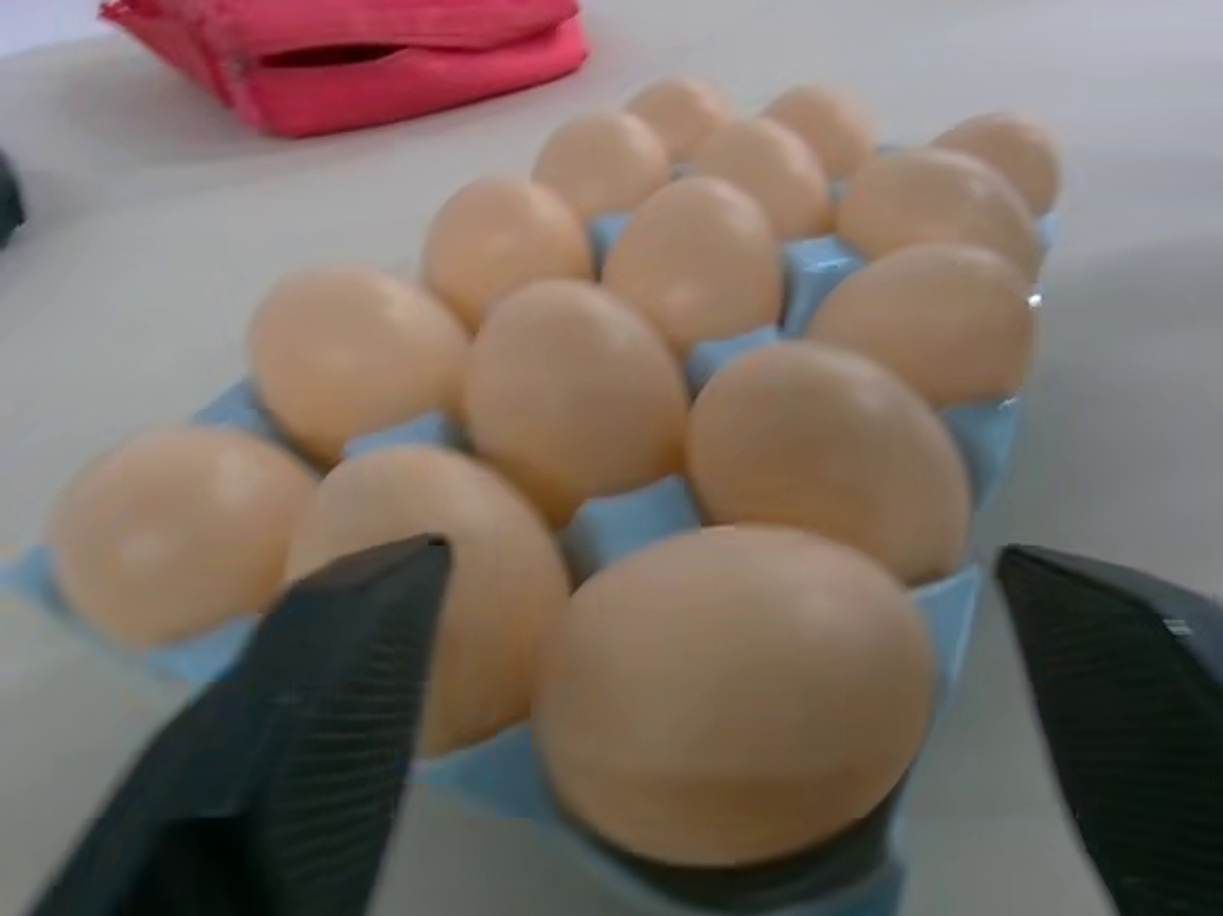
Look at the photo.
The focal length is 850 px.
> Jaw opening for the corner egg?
4.3 cm
